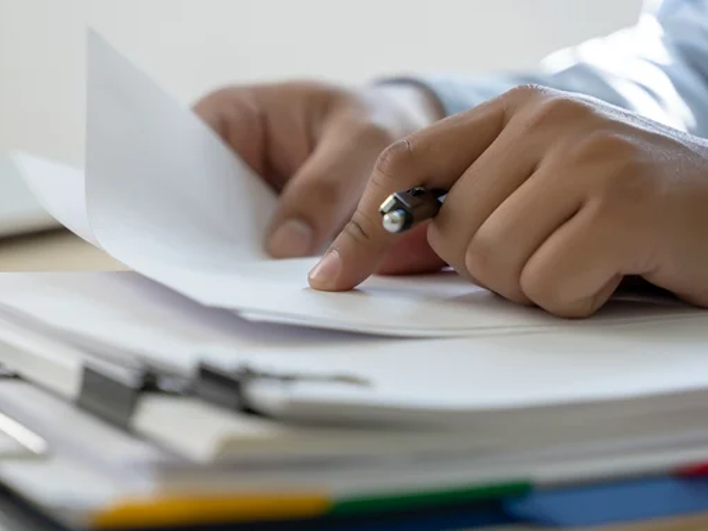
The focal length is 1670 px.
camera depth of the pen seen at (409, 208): 60 centimetres
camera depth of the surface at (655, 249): 58 centimetres
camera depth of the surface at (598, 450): 48 centimetres
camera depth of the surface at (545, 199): 58 centimetres
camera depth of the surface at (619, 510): 47 centimetres
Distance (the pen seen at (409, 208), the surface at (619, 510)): 17 centimetres
